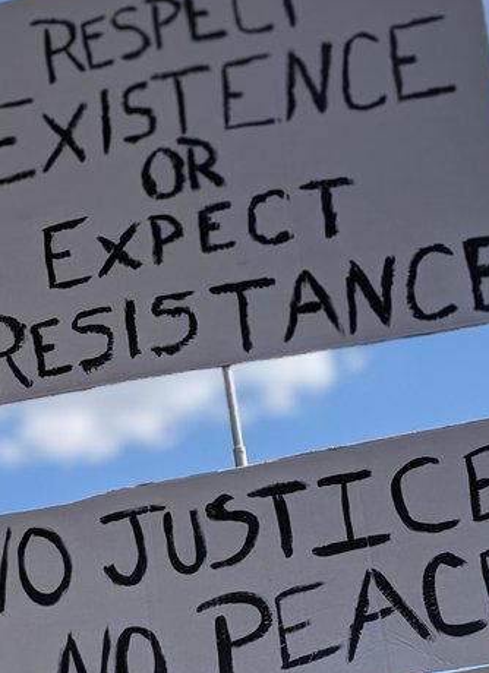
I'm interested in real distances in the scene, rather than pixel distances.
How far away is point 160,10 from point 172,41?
90 mm

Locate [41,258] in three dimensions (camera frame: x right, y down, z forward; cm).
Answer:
(-44, -17, 303)

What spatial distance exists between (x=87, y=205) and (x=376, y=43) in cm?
73

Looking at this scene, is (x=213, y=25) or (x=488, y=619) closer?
(x=488, y=619)

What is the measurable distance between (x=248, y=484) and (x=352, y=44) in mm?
1030

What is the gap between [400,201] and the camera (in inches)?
115

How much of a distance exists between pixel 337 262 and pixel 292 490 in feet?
1.65

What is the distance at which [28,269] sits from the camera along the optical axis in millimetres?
3027

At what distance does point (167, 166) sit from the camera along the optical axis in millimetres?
3048

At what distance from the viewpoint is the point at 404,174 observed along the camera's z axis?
295 cm

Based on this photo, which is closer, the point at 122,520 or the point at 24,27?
the point at 122,520

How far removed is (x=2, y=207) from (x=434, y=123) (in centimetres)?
96

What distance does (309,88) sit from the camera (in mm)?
3073

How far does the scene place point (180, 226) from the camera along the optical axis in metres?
2.99

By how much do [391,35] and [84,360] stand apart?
0.98 meters

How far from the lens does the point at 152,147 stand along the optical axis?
307 cm

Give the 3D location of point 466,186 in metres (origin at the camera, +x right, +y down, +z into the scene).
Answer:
(0.46, -0.31, 2.91)

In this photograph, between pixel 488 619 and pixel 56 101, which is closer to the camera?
pixel 488 619

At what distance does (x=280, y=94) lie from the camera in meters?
3.09

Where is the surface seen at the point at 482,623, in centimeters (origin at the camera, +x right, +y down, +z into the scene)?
(45, 54, 255)

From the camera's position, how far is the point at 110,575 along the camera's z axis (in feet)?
8.85
